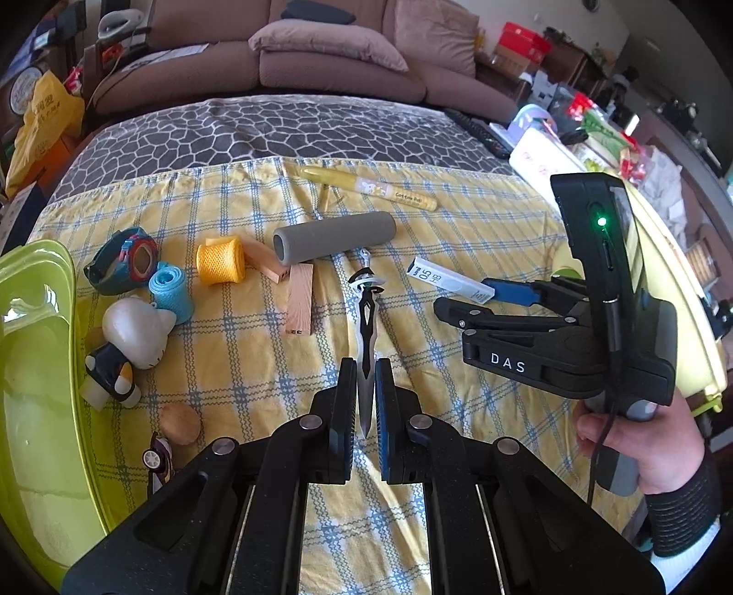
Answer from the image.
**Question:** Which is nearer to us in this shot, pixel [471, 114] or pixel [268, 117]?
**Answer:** Pixel [268, 117].

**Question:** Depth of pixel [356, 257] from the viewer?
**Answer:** 228 millimetres.

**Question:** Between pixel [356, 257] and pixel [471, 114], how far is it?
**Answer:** 1243 millimetres.

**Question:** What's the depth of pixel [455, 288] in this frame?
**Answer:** 224 millimetres.

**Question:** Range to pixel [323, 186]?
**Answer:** 263 millimetres.

